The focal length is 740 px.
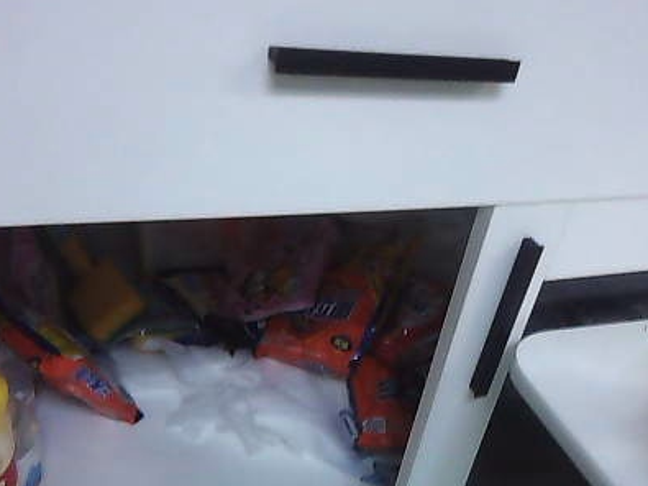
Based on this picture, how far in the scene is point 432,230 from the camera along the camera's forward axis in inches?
37.80

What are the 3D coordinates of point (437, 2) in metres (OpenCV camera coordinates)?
(0.061, -0.128, 0.409)

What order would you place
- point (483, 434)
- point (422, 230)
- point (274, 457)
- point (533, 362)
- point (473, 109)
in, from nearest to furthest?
point (473, 109) → point (533, 362) → point (483, 434) → point (274, 457) → point (422, 230)

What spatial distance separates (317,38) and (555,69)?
15.7cm

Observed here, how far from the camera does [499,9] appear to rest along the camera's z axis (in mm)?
424

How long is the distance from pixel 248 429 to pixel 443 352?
12.26 inches

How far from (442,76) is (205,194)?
0.15 metres

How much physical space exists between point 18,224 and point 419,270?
2.002 ft

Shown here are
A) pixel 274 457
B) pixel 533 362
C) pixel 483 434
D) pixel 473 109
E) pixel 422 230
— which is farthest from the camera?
pixel 422 230

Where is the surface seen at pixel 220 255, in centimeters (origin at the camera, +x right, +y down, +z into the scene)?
(-13.9, 1.7, 101.6)

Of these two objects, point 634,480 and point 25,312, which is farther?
point 25,312

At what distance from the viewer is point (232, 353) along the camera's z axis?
90.5cm

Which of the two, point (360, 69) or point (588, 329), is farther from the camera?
point (588, 329)

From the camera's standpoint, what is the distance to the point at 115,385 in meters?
0.79

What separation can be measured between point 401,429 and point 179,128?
1.674 ft

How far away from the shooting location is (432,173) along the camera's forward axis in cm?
47.0

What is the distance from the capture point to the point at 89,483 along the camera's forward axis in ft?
2.43

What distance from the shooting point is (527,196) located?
20.06 inches

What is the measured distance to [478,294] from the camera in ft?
1.80

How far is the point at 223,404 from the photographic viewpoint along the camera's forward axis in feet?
2.73

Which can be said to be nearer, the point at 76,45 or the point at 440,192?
the point at 76,45

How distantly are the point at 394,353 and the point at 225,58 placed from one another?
0.51 meters

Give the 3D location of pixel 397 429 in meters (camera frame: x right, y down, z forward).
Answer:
(0.081, 0.205, 0.804)
